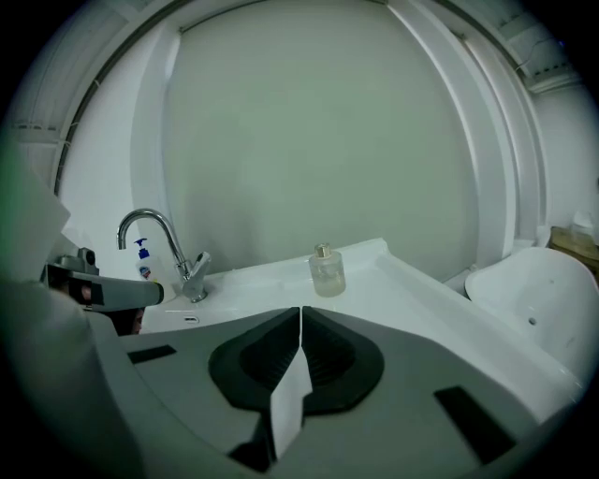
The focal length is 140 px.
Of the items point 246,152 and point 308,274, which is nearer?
point 308,274

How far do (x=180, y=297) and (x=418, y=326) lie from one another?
21.65 inches

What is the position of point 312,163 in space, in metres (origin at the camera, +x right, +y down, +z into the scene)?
(0.037, -0.244, 0.429)

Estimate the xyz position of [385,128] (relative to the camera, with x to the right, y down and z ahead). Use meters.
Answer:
(0.309, -0.402, 0.397)

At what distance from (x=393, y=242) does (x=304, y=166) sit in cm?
42.6

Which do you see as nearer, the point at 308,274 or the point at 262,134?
the point at 308,274

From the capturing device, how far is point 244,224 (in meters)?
0.468

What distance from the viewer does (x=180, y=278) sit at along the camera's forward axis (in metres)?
0.282

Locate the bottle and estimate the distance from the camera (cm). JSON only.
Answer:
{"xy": [327, 272], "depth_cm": 25.7}

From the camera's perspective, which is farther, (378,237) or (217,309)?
(378,237)

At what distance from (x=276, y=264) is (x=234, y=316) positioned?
0.158m

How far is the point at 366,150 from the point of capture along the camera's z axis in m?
0.417

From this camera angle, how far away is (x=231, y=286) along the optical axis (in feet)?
1.124

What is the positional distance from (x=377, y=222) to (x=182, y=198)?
2.435ft

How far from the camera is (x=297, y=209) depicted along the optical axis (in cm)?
45.8

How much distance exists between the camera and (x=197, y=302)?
0.295m

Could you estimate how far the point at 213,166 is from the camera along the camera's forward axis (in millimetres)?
429

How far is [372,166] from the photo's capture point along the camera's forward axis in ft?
1.404
